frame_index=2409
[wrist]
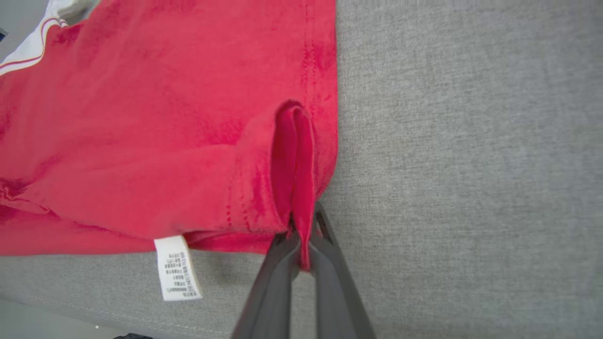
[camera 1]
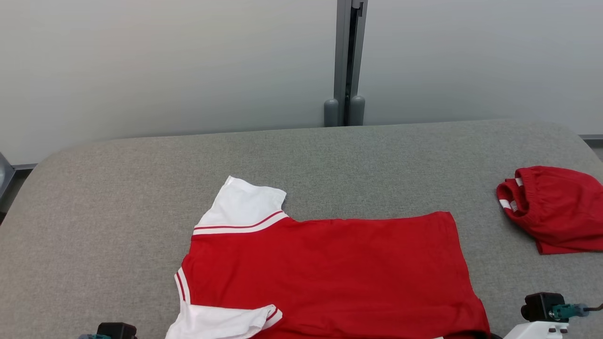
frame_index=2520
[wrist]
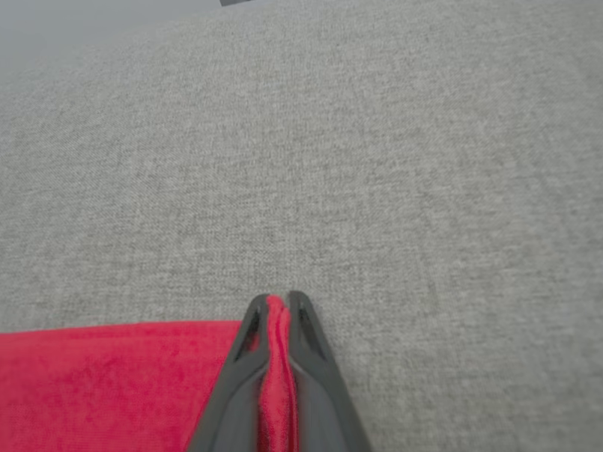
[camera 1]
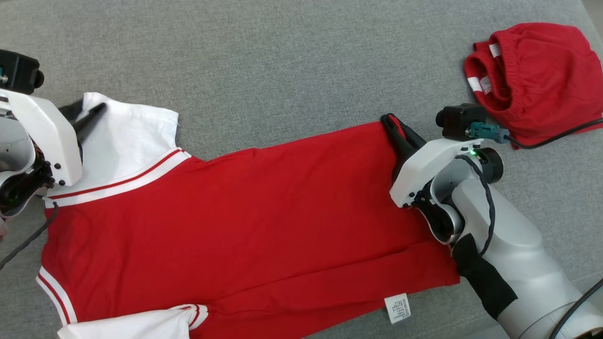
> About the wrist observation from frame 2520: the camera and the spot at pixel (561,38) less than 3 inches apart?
No.
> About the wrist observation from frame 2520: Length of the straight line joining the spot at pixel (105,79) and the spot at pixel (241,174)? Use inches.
About 4.6 inches.
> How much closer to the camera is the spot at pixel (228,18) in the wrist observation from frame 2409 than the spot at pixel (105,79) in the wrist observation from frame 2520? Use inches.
1.5 inches.
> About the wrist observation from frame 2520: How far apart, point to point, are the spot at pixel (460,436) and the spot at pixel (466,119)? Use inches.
About 3.5 inches.
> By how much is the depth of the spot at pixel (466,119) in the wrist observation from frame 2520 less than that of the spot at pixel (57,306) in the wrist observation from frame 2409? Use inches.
1.8 inches.
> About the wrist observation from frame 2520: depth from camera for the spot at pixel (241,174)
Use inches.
About 4.7 inches.
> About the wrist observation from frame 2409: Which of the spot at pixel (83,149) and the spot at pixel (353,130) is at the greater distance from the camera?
The spot at pixel (83,149).
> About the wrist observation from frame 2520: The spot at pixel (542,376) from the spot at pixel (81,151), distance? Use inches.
About 6.5 inches.
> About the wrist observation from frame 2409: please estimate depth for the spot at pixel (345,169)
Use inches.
About 4.5 inches.
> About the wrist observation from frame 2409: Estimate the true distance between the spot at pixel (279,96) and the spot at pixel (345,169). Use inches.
About 2.0 inches.
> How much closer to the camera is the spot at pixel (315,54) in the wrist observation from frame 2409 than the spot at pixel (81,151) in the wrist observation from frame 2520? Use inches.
0.9 inches.
